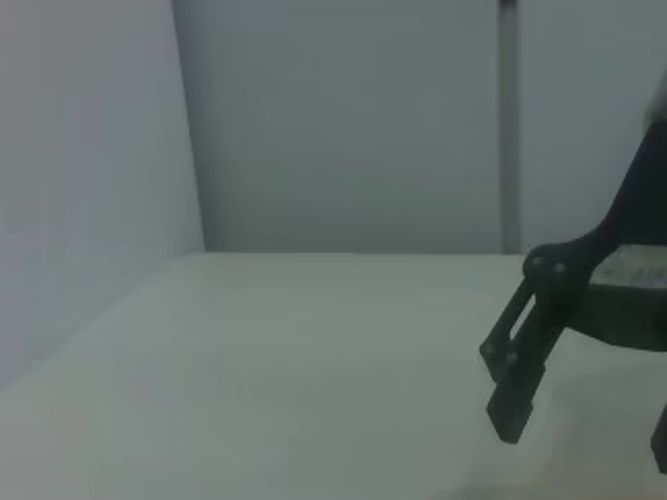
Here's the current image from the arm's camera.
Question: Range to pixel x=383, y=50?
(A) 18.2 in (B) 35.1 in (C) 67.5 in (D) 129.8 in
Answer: B

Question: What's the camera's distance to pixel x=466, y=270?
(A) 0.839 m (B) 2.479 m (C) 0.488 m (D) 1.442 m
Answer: A

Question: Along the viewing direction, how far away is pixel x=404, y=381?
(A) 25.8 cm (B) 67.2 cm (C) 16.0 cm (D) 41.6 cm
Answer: B

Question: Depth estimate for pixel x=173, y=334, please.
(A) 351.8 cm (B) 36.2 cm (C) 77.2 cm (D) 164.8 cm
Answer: C

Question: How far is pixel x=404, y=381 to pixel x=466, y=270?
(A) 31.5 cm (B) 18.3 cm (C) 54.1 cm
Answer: B

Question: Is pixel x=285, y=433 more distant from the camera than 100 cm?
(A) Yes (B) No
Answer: B

